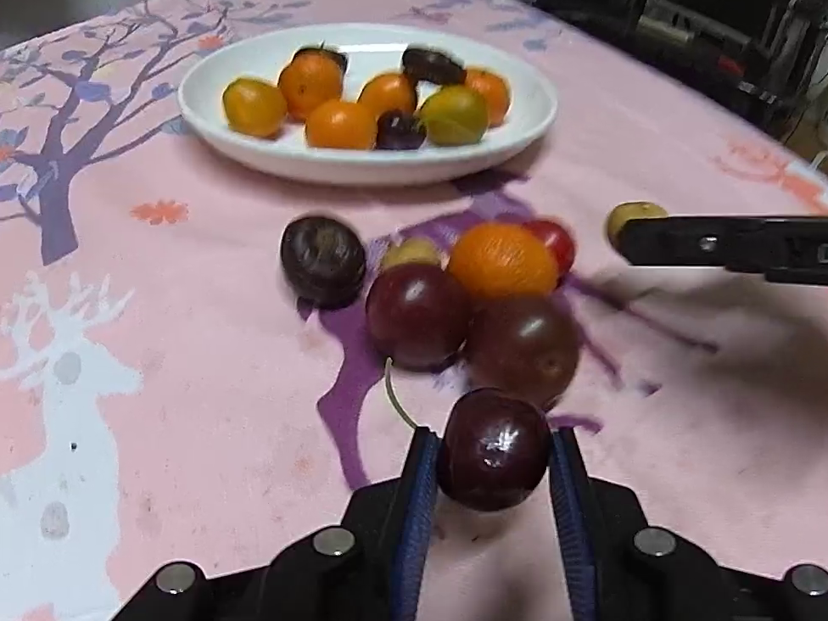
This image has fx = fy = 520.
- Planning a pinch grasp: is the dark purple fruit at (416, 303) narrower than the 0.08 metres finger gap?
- yes
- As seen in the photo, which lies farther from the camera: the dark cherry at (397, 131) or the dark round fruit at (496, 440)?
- The more distant is the dark cherry.
